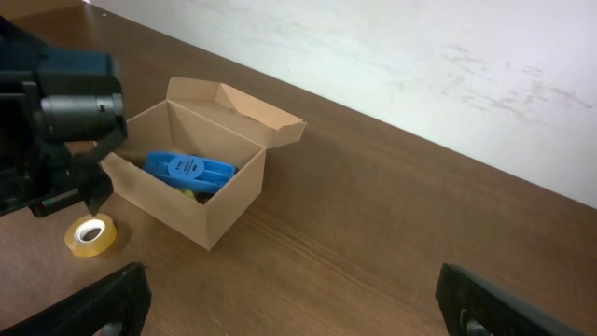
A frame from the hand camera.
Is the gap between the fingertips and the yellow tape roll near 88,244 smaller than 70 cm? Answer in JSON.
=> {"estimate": true}
